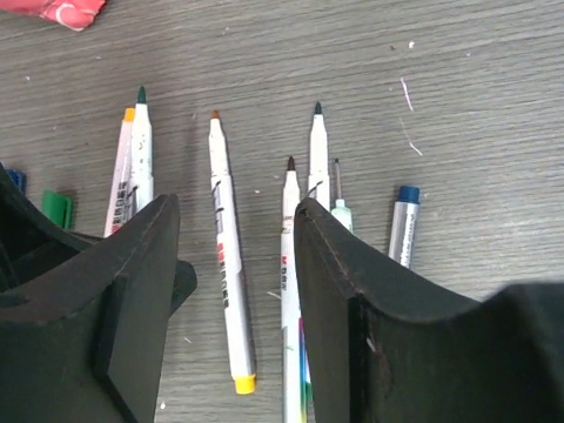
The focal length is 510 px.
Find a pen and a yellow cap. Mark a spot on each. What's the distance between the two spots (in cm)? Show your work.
Pen: at (229, 255), depth ≈ 23.7 cm
Yellow cap: at (243, 382), depth ≈ 22.7 cm
Offset across the image ≈ 5.5 cm
Depth offset = 23.7 - 22.7 = 1.0 cm
Straight-line distance = sqrt(offset across the image^2 + depth offset^2) = sqrt(5.5^2 + 1.0^2) = 5.6 cm
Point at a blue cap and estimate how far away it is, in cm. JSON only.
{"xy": [405, 193], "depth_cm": 22.7}
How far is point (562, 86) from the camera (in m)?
0.227
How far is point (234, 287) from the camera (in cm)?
23.5
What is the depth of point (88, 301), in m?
0.072
